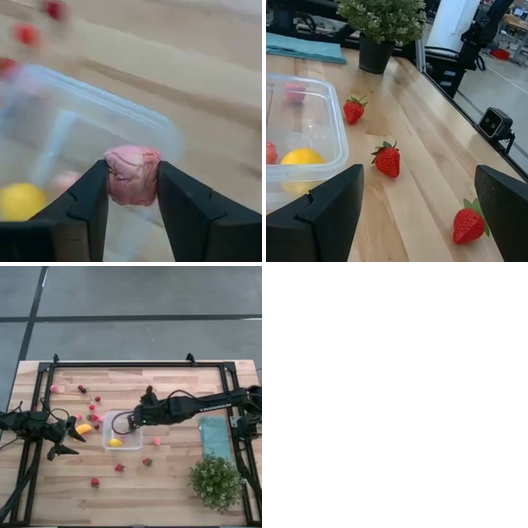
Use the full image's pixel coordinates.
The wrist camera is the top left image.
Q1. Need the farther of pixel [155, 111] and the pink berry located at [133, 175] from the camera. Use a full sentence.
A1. Of pixel [155, 111] and the pink berry located at [133, 175], the more remote from the camera is pixel [155, 111].

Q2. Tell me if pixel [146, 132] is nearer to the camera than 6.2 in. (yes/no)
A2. No.

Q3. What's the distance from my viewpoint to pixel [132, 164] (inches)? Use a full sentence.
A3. Relative to the camera, pixel [132, 164] sits at a depth of 4.1 in.

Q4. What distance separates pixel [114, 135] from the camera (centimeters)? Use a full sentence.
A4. Pixel [114, 135] has a depth from the camera of 25.9 cm.

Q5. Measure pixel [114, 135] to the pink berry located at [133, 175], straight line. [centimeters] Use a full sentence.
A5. A string stretched from pixel [114, 135] to the pink berry located at [133, 175] would measure 15.9 cm.

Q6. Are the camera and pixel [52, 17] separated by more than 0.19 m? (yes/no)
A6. Yes.

